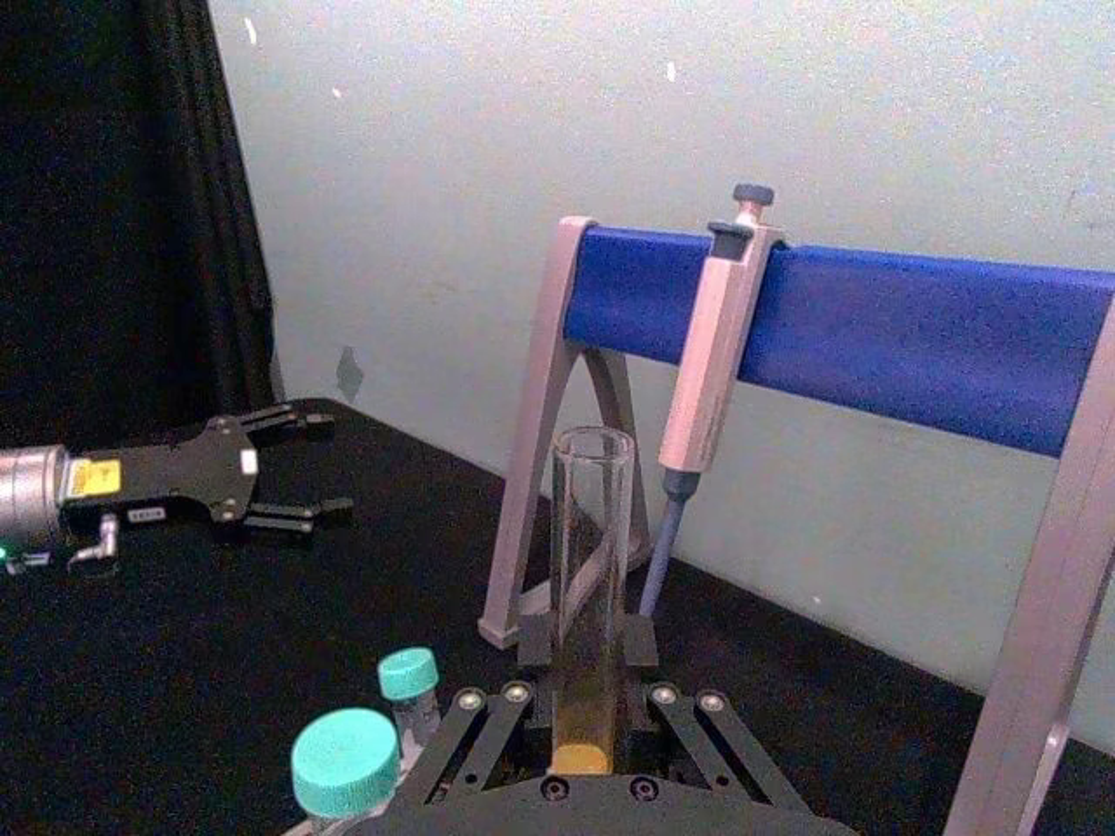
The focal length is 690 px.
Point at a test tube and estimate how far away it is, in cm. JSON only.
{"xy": [575, 540], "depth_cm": 12.9}
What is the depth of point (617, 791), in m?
0.100
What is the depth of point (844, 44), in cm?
38.0
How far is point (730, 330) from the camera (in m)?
0.316
